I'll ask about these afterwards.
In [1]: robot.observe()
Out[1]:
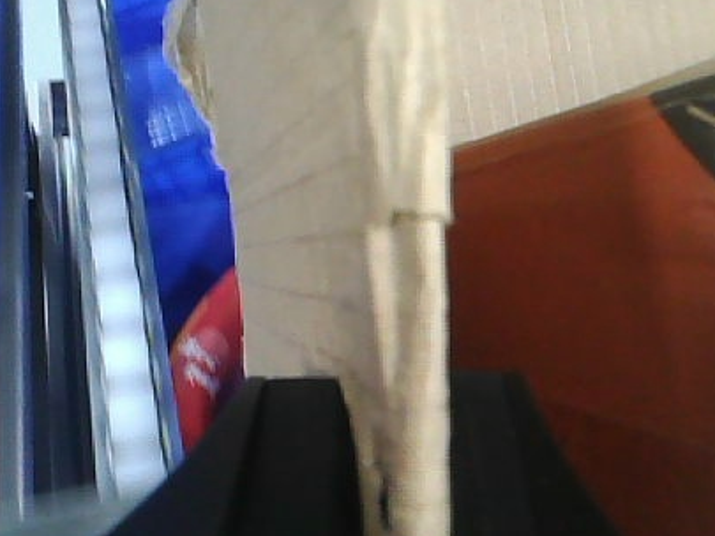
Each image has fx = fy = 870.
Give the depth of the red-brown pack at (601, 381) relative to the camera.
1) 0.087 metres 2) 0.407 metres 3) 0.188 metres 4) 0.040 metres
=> 3
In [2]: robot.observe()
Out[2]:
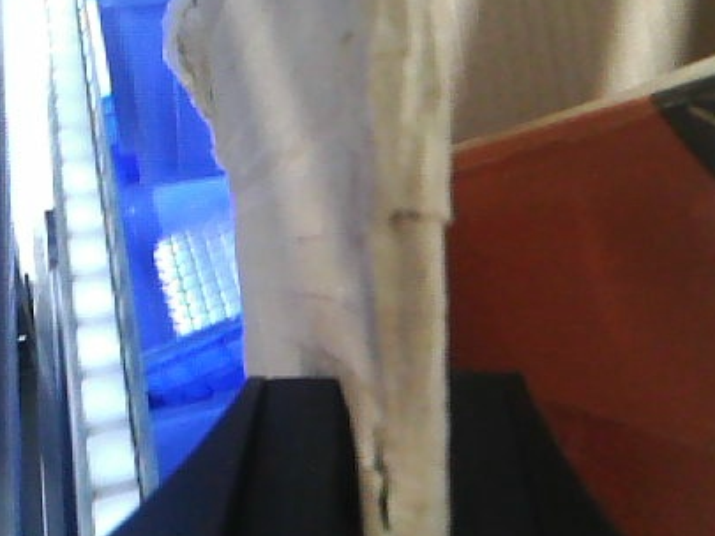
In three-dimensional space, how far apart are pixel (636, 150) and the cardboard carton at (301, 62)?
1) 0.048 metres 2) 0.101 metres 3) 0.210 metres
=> 1
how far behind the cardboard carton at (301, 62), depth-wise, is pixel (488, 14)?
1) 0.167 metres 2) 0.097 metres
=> 1
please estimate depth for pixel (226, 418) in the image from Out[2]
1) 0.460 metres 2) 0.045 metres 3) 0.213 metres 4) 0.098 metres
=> 4
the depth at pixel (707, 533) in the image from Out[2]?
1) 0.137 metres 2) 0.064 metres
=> 1
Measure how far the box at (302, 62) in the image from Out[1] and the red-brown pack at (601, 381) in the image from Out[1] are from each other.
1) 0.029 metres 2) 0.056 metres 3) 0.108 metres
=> 3
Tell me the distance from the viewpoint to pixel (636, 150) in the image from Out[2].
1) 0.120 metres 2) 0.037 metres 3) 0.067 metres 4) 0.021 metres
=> 1
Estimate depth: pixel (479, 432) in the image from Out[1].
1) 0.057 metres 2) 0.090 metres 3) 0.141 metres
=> 2
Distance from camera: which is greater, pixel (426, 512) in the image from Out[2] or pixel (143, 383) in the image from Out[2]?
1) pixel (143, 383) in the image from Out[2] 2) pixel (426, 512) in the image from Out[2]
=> 1
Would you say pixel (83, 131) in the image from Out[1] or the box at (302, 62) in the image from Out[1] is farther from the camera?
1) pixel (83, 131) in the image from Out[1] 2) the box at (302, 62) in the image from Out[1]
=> 1
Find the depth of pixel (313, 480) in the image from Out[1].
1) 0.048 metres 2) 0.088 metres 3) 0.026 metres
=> 2
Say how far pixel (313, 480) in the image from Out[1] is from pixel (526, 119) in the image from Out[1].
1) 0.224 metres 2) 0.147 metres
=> 1
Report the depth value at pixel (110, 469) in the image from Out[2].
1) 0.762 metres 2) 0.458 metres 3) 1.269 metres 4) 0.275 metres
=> 2
